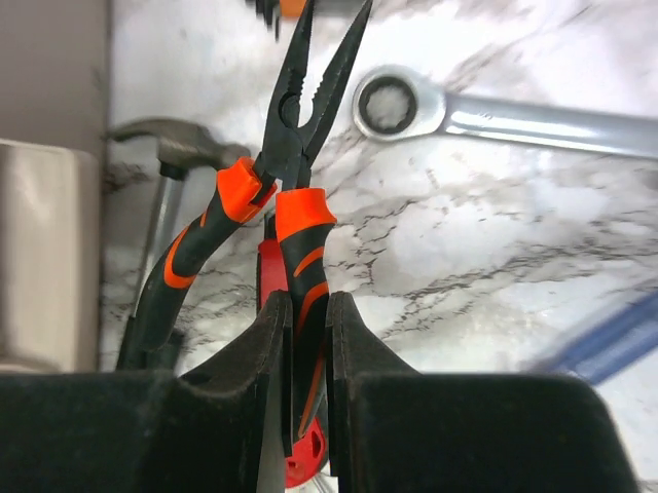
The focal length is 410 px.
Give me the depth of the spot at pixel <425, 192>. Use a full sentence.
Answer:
The scene depth at the spot at pixel <425, 192> is 210 mm.
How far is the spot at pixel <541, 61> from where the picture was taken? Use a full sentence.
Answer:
The estimated depth of the spot at pixel <541, 61> from the camera is 190 mm.
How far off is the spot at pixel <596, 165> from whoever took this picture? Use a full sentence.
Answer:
Along the camera's viewing axis, the spot at pixel <596, 165> is 194 mm out.
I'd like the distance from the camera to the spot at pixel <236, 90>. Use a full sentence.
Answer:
The scene depth at the spot at pixel <236, 90> is 218 mm.
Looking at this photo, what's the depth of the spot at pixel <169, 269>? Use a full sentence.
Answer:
The spot at pixel <169, 269> appears at a camera distance of 160 mm.
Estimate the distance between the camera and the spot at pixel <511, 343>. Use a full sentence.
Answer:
From the look of it, the spot at pixel <511, 343> is 215 mm from the camera.
